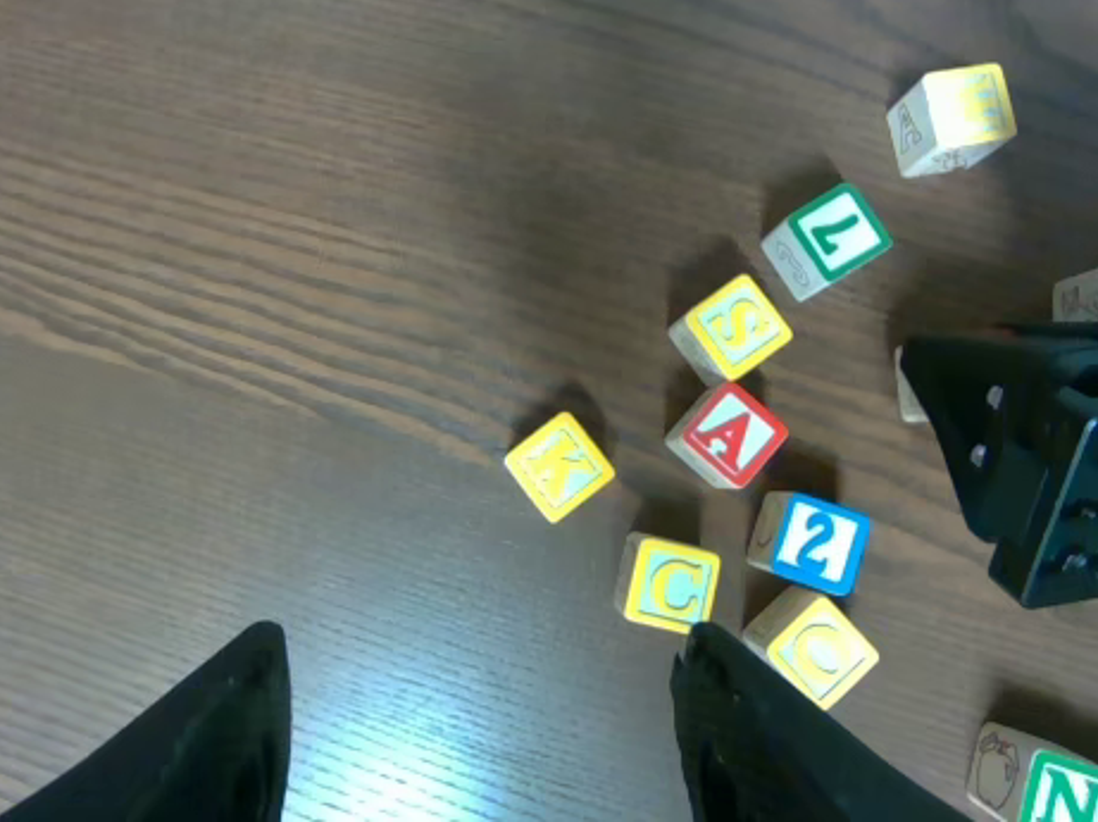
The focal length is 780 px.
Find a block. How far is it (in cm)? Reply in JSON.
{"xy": [725, 439], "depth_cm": 28.0}
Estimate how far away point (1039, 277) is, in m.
0.31
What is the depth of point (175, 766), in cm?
6.6
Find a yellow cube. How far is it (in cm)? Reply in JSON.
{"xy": [556, 463], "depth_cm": 28.1}
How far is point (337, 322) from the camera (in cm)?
32.1
